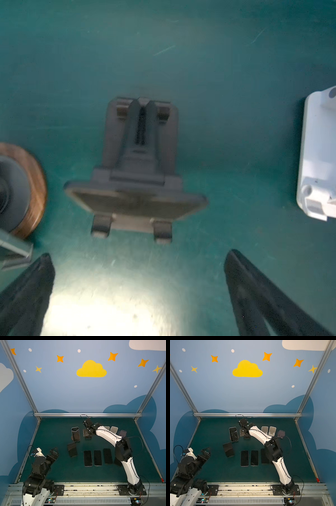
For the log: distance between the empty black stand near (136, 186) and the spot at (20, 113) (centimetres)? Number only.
17.1
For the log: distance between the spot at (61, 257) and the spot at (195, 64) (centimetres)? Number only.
22.7
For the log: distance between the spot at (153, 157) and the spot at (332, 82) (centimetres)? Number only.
22.9
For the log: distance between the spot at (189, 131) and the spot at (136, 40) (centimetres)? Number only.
10.7
